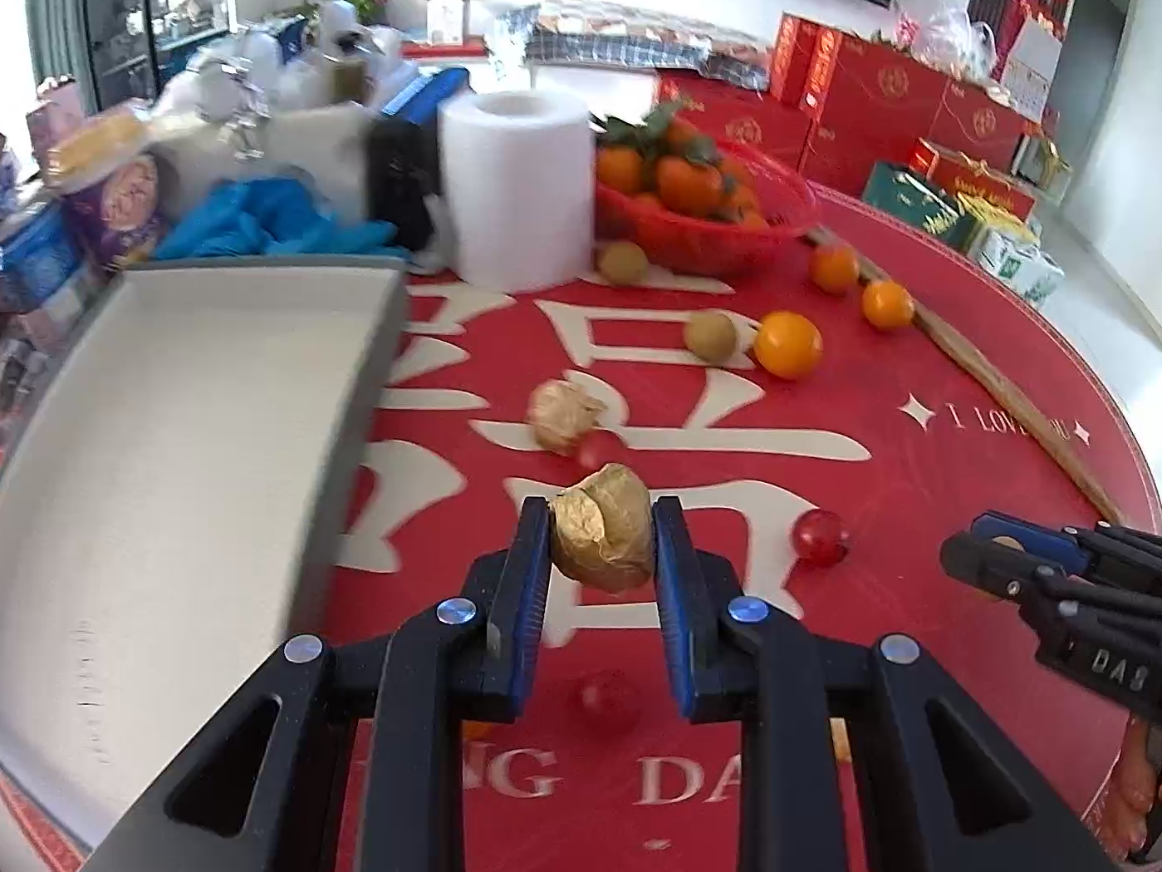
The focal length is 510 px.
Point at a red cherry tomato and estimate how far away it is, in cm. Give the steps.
Pixel: (600, 446)
Opposite edges: (574, 457), (623, 440)
Span in the image = sqrt((623 - 574)**2 + (457 - 440)**2) = 52 px
Actual span ~ 2.0 cm
Distance from the camera = focal length * actual span / span in the image = 510 * 2.0 / 52 = 19.6 cm
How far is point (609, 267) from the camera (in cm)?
28.5
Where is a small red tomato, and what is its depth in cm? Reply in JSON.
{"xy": [821, 539], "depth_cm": 17.7}
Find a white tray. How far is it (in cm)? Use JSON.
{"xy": [188, 499], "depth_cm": 16.6}
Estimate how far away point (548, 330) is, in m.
0.26
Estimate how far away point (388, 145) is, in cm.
24.6
